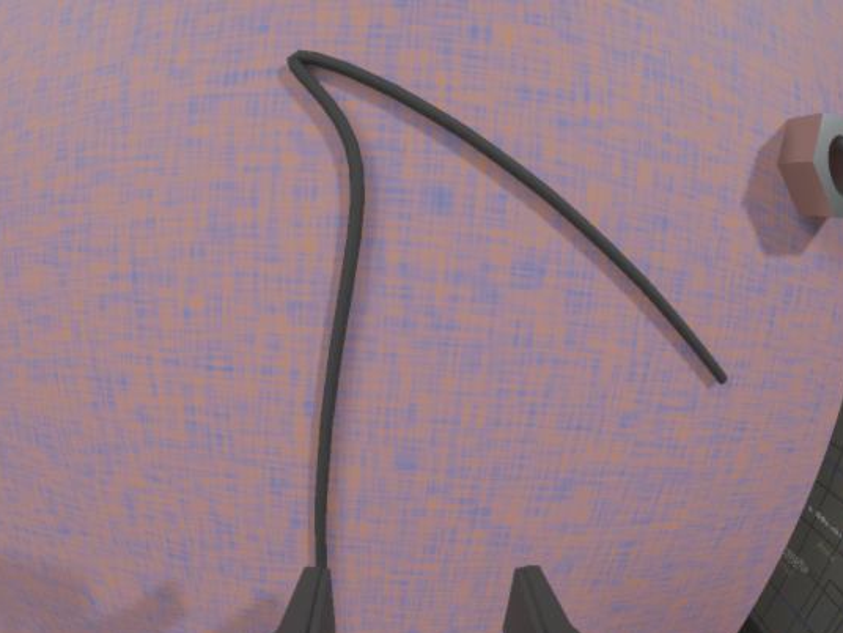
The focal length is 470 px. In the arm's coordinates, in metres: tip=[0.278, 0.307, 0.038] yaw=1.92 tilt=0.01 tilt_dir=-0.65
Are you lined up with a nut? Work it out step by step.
Nut: at (812, 167)
Where the gripper would land: (414, 460)
Gap right in the image ≈ 0.139 m
Gap up in the image ≈ 0.112 m
Image right, in the arm's axes = (cos(yaw), sin(yaw)) = (cos(1.92), sin(1.92)) = (-0.342, 0.940)
Image up, in the arm's axes = (-sin(yaw), cos(yaw)) = (-0.940, -0.342)
Move = gap right × image right + gap up × image up = 0.139 × (-0.342, 0.940) + 0.112 × (-0.940, -0.342) = (-0.153, 0.092) m
New position = tip + move = (0.278, 0.307) + (-0.153, 0.092) = (0.125, 0.399) m
Distance to move = √((-0.153)² + 0.092²) = 0.179 m
Lined up (within 0.02 m)? 0.179 ≥ 0.02, so no
